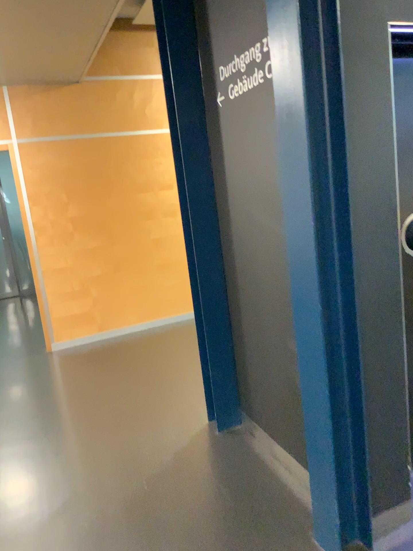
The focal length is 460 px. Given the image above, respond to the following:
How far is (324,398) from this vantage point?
165 centimetres

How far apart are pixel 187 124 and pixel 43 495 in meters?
2.02

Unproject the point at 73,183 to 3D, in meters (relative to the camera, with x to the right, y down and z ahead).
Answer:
(-1.32, -0.86, 4.57)

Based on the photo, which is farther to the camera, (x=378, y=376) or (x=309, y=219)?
(x=378, y=376)

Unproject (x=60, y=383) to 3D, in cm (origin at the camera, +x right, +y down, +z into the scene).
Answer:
(-116, 91, 366)

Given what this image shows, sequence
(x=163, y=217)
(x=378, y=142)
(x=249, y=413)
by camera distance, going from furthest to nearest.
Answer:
(x=163, y=217)
(x=249, y=413)
(x=378, y=142)

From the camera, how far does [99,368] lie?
389 cm

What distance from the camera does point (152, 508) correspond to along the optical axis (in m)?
2.09

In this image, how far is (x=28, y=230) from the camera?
4445mm

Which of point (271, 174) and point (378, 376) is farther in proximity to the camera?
point (271, 174)

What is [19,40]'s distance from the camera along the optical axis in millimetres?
3141

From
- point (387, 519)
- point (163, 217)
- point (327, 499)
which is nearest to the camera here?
point (327, 499)

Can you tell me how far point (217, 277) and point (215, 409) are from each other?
782 mm

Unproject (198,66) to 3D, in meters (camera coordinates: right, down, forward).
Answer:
(-0.04, -1.04, 2.33)

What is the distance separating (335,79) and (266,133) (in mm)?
424

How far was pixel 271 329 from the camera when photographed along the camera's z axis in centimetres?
216

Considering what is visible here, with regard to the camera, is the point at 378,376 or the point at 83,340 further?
the point at 83,340

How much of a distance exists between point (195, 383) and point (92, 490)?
1.22 m

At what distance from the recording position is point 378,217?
1.63 metres

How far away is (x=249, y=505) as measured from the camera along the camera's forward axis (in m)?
2.02

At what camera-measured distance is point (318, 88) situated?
58.6 inches

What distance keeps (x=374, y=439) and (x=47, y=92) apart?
4111mm

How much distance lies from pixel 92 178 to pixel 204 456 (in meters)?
3.13
